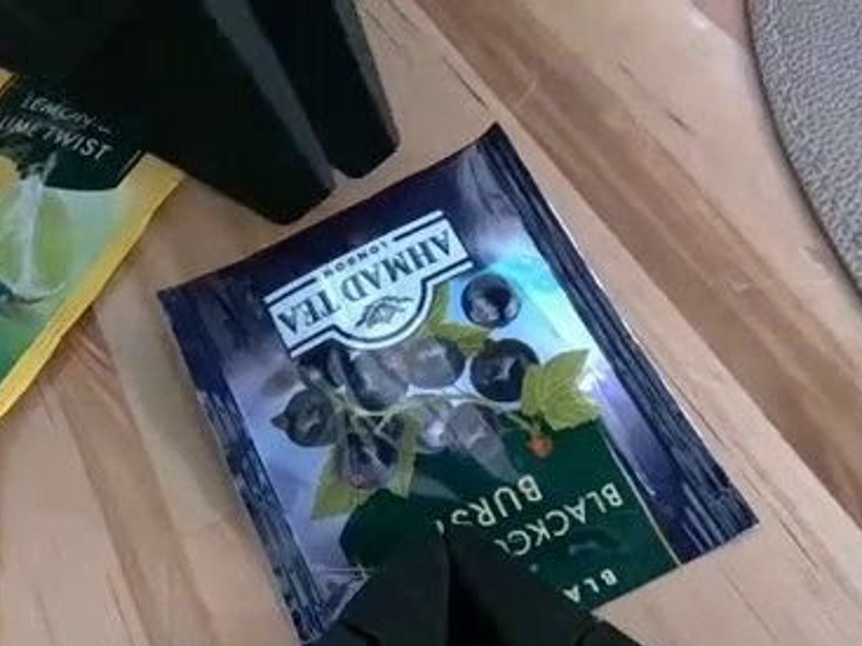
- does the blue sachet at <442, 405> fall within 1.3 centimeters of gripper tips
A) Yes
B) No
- B
